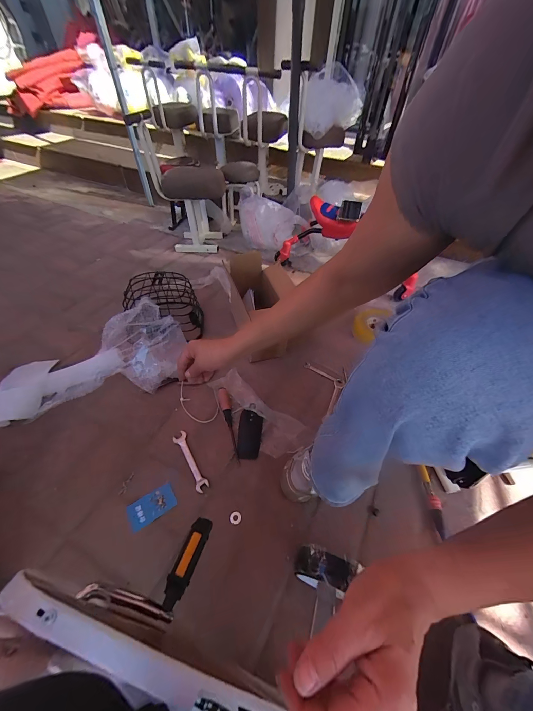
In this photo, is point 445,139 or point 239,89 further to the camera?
point 239,89

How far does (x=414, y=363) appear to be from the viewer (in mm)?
175

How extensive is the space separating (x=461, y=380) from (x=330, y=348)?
0.669 meters

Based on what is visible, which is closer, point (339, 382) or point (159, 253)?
point (339, 382)

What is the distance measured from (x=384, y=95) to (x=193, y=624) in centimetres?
168.4

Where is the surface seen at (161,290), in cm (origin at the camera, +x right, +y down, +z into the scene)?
(-34.6, -21.5, 88.7)

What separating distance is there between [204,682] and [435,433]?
0.299 meters

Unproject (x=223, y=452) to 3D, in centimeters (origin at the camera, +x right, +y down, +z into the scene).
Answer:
(-10.1, 22.7, 62.8)

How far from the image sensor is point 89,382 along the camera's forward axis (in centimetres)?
72.2

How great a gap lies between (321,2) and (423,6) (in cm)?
85.3

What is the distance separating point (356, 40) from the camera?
164.9 cm

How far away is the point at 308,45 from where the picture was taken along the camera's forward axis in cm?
151.3

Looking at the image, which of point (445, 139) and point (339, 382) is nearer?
point (445, 139)

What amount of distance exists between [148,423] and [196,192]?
1054 millimetres

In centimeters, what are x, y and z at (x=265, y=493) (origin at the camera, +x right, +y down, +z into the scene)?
(-0.3, 29.2, 56.9)

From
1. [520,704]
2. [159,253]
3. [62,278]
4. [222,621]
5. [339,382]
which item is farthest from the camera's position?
[159,253]

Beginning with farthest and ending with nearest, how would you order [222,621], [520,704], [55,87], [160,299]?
[55,87] → [160,299] → [222,621] → [520,704]

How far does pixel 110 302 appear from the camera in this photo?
3.176 ft

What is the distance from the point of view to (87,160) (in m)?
1.871

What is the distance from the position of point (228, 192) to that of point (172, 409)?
1091 mm

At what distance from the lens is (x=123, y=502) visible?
1.804ft

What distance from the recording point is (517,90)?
0.134m

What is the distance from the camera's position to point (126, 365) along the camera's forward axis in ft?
2.369
